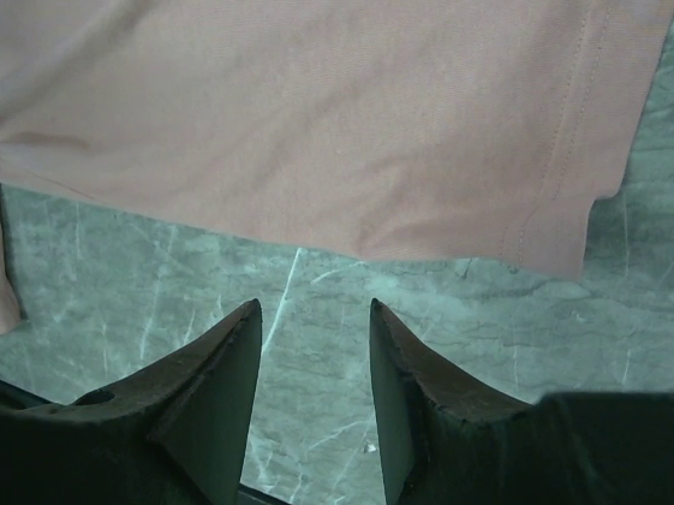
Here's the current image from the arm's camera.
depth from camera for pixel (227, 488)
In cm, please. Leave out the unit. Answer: 10.4
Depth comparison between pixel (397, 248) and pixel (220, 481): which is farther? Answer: pixel (397, 248)
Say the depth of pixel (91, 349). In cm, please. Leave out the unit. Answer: 35.2
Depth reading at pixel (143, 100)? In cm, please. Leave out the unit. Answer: 25.1
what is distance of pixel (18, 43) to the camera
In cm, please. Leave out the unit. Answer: 27.5
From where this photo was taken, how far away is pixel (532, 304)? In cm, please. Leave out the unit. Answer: 20.1
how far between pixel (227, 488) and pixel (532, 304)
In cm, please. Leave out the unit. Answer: 14.7
